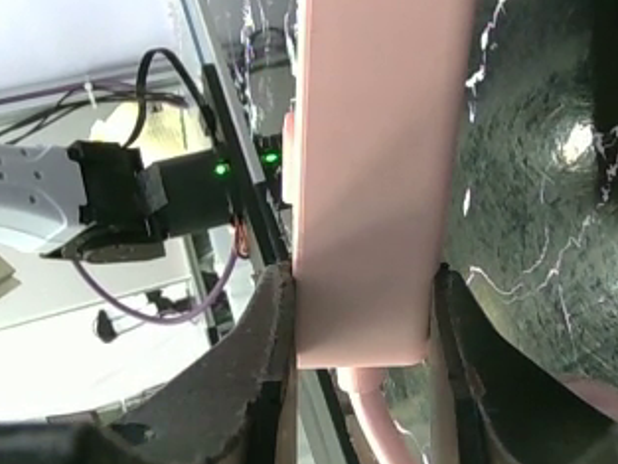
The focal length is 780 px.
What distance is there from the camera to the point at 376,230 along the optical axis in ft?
0.449

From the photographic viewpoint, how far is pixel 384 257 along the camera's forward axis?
0.139 metres

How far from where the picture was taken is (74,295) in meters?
2.574

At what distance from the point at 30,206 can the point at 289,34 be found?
24.6cm

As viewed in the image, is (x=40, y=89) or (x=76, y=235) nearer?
(x=76, y=235)

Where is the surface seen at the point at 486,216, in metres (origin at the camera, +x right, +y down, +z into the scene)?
(0.047, -0.004, 0.201)

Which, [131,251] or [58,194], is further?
[131,251]

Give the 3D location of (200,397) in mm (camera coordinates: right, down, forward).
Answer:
(-12, 19, 91)

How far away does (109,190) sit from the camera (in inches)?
22.66

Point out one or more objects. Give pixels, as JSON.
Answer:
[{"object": "pink cord", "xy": [393, 437]}]

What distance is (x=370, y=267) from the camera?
0.459ft

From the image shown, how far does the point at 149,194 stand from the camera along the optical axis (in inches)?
23.79

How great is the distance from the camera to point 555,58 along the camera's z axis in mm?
149

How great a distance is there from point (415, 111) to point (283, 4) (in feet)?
0.827

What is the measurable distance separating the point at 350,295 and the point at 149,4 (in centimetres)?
79.0

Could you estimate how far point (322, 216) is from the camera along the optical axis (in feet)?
0.445

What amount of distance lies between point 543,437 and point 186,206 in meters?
0.544

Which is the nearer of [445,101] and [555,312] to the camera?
[445,101]
